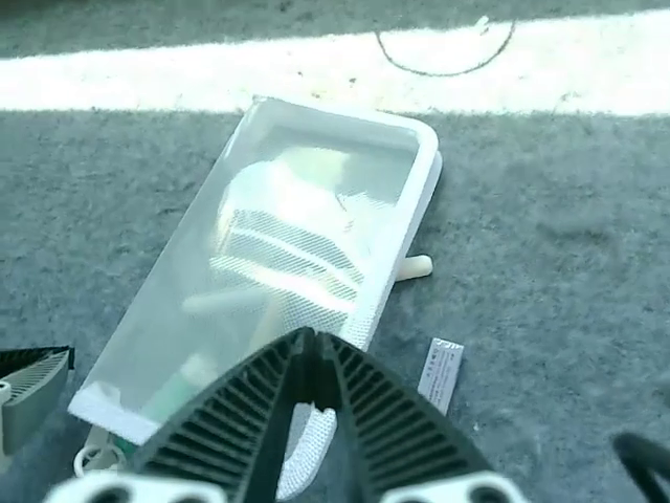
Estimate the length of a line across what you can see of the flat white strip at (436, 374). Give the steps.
Physical span ≈ 1.5 cm
Endpoints: (423, 371), (455, 380)
Apparent span = √((455 − 423)² + (380 − 371)²) = 33 px
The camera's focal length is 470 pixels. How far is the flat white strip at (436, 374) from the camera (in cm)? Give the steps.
Distance = focal length × physical span / apparent span = 470 × 1.5 / 33 = 21.4 cm
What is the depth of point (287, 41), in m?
0.341
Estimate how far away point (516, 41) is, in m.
0.304
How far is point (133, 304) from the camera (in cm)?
26.9
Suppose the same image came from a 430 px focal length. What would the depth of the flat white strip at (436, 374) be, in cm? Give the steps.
Distance = focal length × physical span / apparent span = 430 × 1.5 / 33 = 19.5 cm
